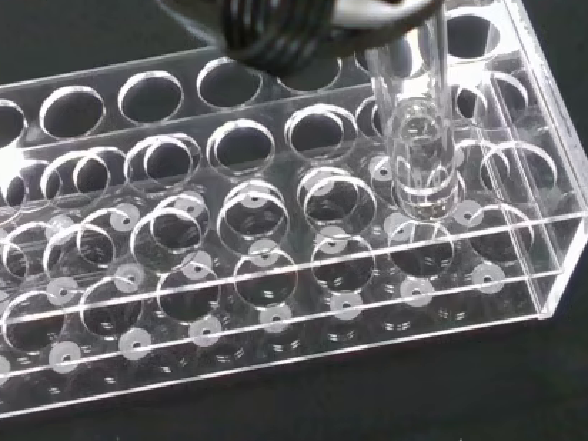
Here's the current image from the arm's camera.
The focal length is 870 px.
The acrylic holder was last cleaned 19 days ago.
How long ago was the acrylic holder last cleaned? 19 days ago
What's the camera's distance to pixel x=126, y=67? Approximately 26.2cm.
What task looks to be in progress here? A clear tube is being placed into or taken out of a rack with holes.
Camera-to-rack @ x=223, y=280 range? Approximately 26.0cm.
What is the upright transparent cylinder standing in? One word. Rack
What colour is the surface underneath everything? Black or very dark grey
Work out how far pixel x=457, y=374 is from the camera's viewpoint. Approximately 28.4cm.
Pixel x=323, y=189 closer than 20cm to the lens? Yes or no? No.
